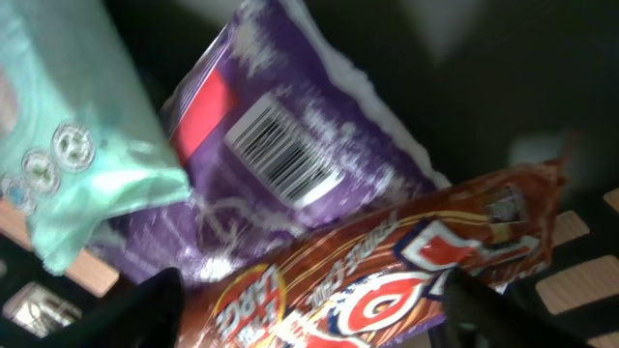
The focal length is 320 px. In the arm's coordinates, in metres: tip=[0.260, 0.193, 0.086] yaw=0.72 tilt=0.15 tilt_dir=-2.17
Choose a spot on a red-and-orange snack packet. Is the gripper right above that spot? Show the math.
Red-and-orange snack packet: pixel (388, 275)
Spot straight below the gripper: (310, 274)
Offset right in the image ≈ 0.025 m
Offset up in the image ≈ 0.001 m
Image right, in the arm's axes = (cos(yaw), sin(yaw)) = (cos(0.72), sin(0.72)) = (0.752, 0.659)
Image up, in the arm's axes = (-sin(yaw), cos(yaw)) = (-0.659, 0.752)
Move = offset right × image right + offset up × image up = 0.025 × (0.752, 0.659) + 0.001 × (-0.659, 0.752) = (0.018, 0.017) m
Target = tip + move = (0.260, 0.193) + (0.018, 0.017) = (0.278, 0.210) m
Distance to move = √(0.018² + 0.017²) = 0.025 m
Lined up (within 0.02 m)? 0.025 ≥ 0.02, so no
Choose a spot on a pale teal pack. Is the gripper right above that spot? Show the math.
Pale teal pack: pixel (67, 126)
Spot straight below the gripper: (310, 274)
Offset right in the image ≈ -0.079 m
Offset up in the image ≈ 0.042 m
Image right, in the arm's axes = (cos(yaw), sin(yaw)) = (cos(0.72), sin(0.72)) = (0.752, 0.659)
Image up, in the arm's axes = (-sin(yaw), cos(yaw)) = (-0.659, 0.752)
Move = offset right × image right + offset up × image up = -0.079 × (0.752, 0.659) + 0.042 × (-0.659, 0.752) = (-0.087, -0.020) m
Target = tip + move = (0.260, 0.193) + (-0.087, -0.020) = (0.173, 0.173) m
Distance to move = √((-0.087)² + (-0.020)²) = 0.089 m
Lined up (within 0.02 m)? 0.089 ≥ 0.02, so no
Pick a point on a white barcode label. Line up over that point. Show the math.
White barcode label: pixel (280, 154)
Spot straight below the gripper: (310, 274)
Offset right in the image ≈ -0.011 m
Offset up in the image ≈ 0.034 m
Image right, in the arm's axes = (cos(yaw), sin(yaw)) = (cos(0.72), sin(0.72)) = (0.752, 0.659)
Image up, in the arm's axes = (-sin(yaw), cos(yaw)) = (-0.659, 0.752)
Move = offset right × image right + offset up × image up = -0.011 × (0.752, 0.659) + 0.034 × (-0.659, 0.752) = (-0.031, 0.018) m
Target = tip + move = (0.260, 0.193) + (-0.031, 0.018) = (0.229, 0.211) m
Distance to move = √((-0.031)² + 0.018²) = 0.036 m
Lined up before moving (within 0.02 m)? 0.036 ≥ 0.02, so no
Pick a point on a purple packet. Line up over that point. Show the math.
Purple packet: pixel (319, 126)
Spot straight below the gripper: (310, 274)
Offset right in the image ≈ 0.000 m
Offset up in the image ≈ 0.043 m
Image right, in the arm's axes = (cos(yaw), sin(yaw)) = (cos(0.72), sin(0.72)) = (0.752, 0.659)
Image up, in the arm's axes = (-sin(yaw), cos(yaw)) = (-0.659, 0.752)
Move = offset right × image right + offset up × image up = 0.000 × (0.752, 0.659) + 0.043 × (-0.659, 0.752) = (-0.028, 0.032) m
Target = tip + move = (0.260, 0.193) + (-0.028, 0.032) = (0.232, 0.225) m
Distance to move = √((-0.028)² + 0.032²) = 0.043 m
Lined up before moving (within 0.02 m)? 0.043 ≥ 0.02, so no
